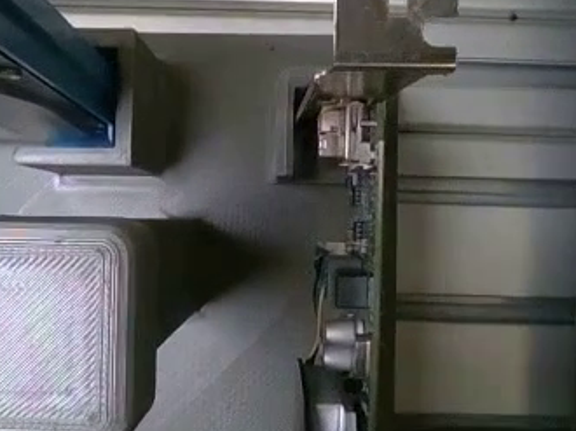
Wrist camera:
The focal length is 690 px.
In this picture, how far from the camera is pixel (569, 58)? 23.3 cm
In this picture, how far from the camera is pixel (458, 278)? 23.2 cm
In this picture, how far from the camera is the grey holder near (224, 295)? 22.6 cm
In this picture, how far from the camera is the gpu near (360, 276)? 13.9 cm
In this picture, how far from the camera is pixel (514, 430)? 23.1 cm
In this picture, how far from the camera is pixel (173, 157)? 22.7 cm
